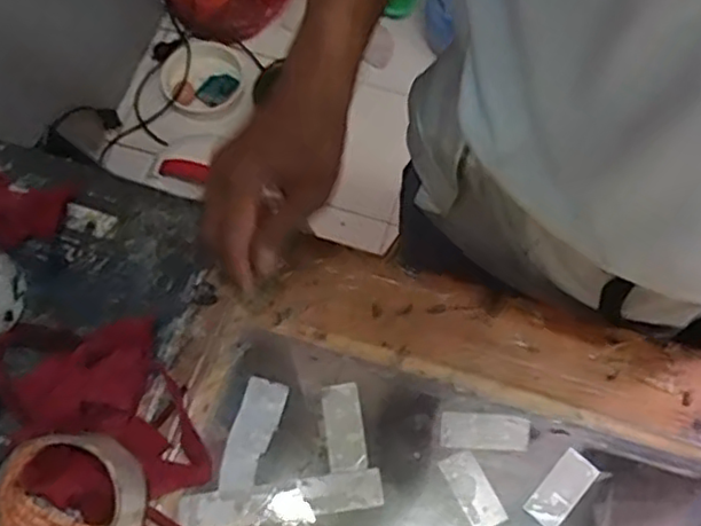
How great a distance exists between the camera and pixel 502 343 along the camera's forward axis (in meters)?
0.53

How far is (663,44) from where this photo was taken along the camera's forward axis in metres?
0.29

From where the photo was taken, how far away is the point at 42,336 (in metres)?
0.52

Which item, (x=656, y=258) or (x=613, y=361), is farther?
(x=613, y=361)

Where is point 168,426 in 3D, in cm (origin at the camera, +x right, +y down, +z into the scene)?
(-12.8, 11.6, 49.7)

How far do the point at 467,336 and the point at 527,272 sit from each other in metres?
0.07

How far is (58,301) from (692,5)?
45.3 centimetres

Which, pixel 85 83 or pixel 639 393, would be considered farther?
pixel 85 83

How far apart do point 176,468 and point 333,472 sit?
110mm

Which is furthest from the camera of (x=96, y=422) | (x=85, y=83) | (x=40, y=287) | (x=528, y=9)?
(x=85, y=83)

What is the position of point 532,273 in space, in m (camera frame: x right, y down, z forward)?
(0.139, 0.009, 0.554)

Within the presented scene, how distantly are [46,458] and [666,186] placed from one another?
0.40 meters

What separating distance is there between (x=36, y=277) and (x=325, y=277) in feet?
0.73

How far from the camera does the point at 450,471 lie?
0.49 m

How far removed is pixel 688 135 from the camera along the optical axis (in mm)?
314

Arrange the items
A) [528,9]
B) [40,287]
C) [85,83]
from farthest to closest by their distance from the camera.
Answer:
[85,83], [40,287], [528,9]

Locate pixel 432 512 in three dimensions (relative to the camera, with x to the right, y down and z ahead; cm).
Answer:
(5.7, 17.3, 48.5)

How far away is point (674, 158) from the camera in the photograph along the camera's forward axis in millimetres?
329

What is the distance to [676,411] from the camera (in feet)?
1.68

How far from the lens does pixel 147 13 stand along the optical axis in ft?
5.86

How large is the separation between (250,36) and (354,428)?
1243 millimetres

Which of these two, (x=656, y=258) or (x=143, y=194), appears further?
(x=143, y=194)

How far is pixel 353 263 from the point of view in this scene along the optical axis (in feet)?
1.82
